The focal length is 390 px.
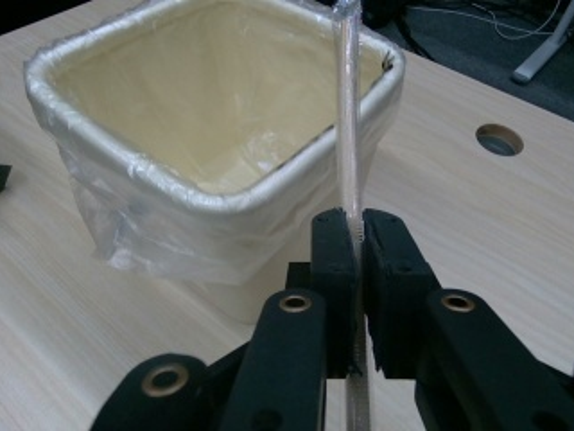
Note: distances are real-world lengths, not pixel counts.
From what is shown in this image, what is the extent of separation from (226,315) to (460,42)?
1.819 meters

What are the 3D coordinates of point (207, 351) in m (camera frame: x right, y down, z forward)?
(-0.053, 0.092, 0.269)

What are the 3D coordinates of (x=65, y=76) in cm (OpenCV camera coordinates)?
(-11.8, -7.4, 21.8)

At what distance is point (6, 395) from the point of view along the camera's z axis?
0.256m

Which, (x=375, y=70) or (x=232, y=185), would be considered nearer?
(x=375, y=70)

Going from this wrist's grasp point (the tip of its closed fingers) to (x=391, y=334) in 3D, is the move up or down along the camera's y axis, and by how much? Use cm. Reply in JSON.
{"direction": "down", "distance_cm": 1.8}

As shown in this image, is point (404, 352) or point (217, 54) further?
point (217, 54)

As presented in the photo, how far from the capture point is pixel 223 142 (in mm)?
351

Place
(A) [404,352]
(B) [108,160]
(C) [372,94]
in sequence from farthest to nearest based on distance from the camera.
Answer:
1. (C) [372,94]
2. (B) [108,160]
3. (A) [404,352]

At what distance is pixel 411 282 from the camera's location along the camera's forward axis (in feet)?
0.246

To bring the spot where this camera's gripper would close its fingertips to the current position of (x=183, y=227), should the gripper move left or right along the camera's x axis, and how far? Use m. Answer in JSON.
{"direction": "left", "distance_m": 0.062}

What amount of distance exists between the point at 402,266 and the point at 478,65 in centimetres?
179.3

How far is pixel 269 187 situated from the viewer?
162 mm

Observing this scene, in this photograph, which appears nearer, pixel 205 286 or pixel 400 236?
pixel 400 236

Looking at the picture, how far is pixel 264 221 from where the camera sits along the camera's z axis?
0.549 ft

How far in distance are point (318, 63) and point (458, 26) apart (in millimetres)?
1851

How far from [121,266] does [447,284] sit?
0.750ft

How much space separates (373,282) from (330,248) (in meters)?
0.012

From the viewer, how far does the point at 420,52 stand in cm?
161.8

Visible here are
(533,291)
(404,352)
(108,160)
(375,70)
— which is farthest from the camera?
(533,291)

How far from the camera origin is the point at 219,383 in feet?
0.218

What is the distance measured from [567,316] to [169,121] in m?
0.333

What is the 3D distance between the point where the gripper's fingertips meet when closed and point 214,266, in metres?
0.095

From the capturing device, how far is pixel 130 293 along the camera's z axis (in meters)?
0.296

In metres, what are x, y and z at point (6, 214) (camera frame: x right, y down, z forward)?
(-0.230, -0.001, 0.340)

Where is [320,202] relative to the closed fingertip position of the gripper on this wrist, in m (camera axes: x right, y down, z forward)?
(-0.001, -0.014, 0.096)

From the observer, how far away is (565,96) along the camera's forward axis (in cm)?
144.6
